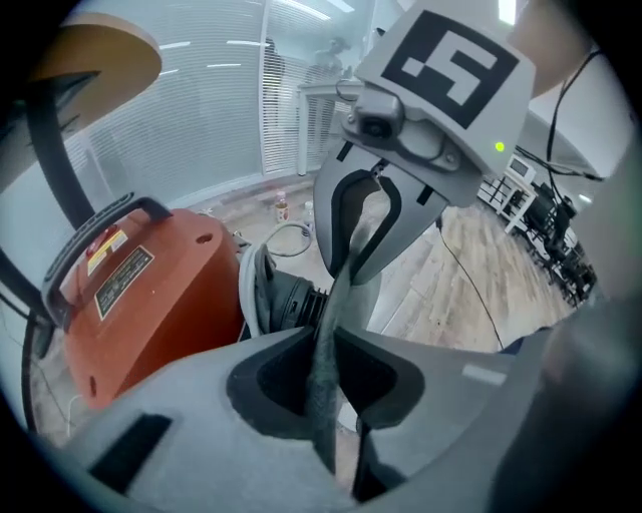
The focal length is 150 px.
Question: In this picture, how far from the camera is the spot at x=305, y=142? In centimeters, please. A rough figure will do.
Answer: 113

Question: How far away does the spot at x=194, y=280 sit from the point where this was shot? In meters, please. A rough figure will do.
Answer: 0.07

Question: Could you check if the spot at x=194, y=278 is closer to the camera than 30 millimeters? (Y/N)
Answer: N

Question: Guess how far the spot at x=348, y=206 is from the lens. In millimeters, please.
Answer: 139

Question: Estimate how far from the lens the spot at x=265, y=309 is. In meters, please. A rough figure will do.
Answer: 0.11

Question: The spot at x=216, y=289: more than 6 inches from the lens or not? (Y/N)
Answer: N

